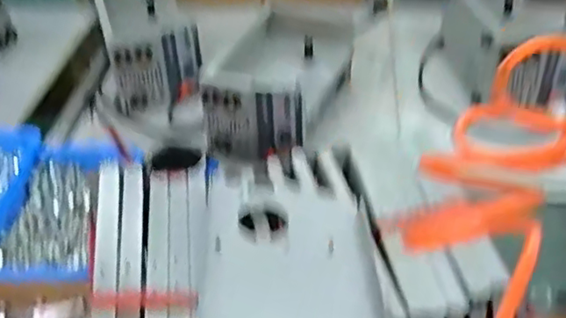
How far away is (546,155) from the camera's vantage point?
14.95 inches

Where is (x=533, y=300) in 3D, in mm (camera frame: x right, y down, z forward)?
(310, 175, 772)

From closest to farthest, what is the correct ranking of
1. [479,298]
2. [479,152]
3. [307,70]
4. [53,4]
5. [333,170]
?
1. [479,152]
2. [479,298]
3. [333,170]
4. [307,70]
5. [53,4]

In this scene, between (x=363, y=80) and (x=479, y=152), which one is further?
(x=363, y=80)

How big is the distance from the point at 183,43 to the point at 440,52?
1.646ft

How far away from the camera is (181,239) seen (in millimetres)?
629

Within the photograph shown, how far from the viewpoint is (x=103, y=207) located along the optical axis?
2.058ft

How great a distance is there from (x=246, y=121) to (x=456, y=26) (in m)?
0.494

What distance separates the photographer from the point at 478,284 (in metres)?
0.576

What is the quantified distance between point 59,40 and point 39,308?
85.7 cm

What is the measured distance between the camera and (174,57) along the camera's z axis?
112.3 cm

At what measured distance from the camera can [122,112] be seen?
113.5 cm

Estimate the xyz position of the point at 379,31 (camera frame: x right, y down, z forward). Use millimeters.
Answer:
(201, -266, 1302)

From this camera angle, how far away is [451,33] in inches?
47.83

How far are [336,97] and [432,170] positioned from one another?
0.764m

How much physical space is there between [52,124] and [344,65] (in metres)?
0.555

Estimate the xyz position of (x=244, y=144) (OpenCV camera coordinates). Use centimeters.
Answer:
(-6.2, -2.3, 100.1)

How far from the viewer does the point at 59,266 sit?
0.813m

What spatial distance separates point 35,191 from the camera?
90.1cm

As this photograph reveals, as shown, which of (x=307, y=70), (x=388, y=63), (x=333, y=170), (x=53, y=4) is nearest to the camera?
(x=333, y=170)

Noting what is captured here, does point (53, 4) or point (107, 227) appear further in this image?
point (53, 4)

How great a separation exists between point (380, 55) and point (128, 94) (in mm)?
486
